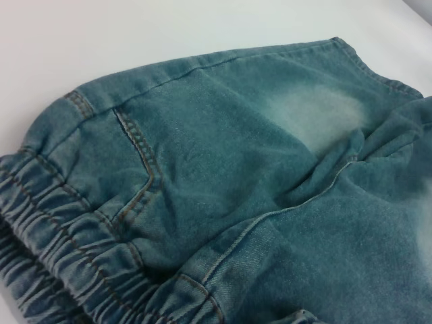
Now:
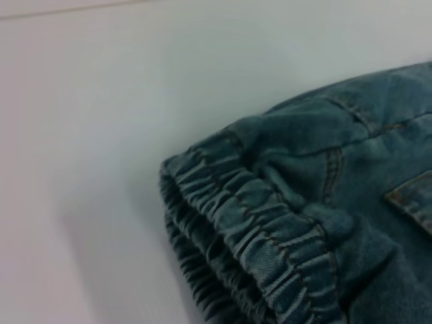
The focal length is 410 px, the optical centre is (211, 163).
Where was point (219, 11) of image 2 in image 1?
out of view
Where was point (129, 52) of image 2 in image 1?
out of view
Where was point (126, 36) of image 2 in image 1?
out of view
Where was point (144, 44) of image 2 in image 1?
out of view
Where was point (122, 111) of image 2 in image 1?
out of view
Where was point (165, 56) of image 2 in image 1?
out of view
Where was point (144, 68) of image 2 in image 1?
out of view
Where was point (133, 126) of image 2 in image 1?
out of view
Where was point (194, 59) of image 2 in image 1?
out of view
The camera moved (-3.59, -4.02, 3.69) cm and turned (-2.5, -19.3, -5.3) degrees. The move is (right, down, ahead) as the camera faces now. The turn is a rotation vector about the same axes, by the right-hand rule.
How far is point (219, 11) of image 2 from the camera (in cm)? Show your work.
In image 1: out of view, so can't triangulate
Estimated depth ≈ 33.6 cm
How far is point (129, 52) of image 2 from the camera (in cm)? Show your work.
In image 1: out of view, so can't triangulate
Estimated depth ≈ 29.6 cm
